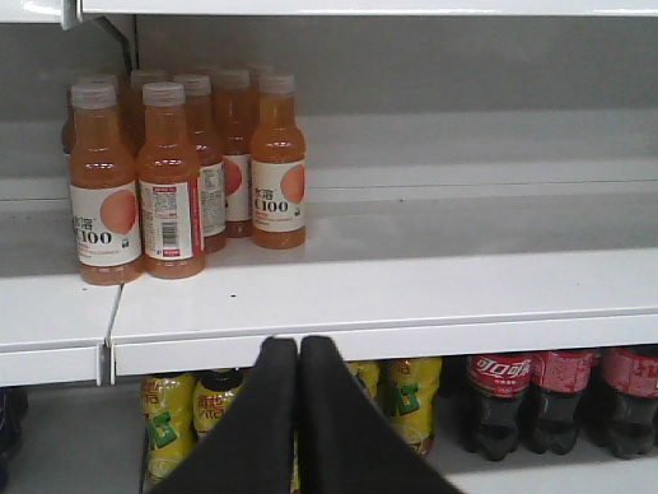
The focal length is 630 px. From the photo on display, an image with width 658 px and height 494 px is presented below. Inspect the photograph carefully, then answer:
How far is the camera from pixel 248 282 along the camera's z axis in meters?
0.656

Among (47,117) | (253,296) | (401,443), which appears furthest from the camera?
(47,117)

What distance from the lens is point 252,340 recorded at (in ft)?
1.860

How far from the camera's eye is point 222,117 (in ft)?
2.320

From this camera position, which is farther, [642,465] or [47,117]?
[642,465]

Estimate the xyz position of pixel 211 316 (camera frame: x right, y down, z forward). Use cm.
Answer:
(-11.0, 6.5, 58.8)

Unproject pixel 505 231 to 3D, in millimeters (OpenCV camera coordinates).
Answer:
(225, -20, 818)

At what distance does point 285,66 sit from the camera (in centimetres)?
82.0

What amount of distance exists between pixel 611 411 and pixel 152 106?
69.5 cm

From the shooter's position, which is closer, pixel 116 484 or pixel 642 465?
pixel 116 484

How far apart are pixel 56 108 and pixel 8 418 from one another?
1.306 feet

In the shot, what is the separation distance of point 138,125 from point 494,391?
1.758 feet

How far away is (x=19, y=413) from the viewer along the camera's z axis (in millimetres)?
858

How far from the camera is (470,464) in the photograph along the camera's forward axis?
0.853 m

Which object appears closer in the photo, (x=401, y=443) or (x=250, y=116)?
(x=401, y=443)

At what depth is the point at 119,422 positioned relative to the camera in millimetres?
900

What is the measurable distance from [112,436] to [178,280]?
1.138ft

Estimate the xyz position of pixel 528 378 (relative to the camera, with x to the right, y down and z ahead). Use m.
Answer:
(0.252, 0.167, 0.824)

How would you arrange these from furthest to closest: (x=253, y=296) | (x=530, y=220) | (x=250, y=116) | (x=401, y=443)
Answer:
1. (x=530, y=220)
2. (x=250, y=116)
3. (x=253, y=296)
4. (x=401, y=443)

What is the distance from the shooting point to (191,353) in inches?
21.98

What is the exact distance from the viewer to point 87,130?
58.4 cm

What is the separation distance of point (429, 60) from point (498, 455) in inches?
20.87
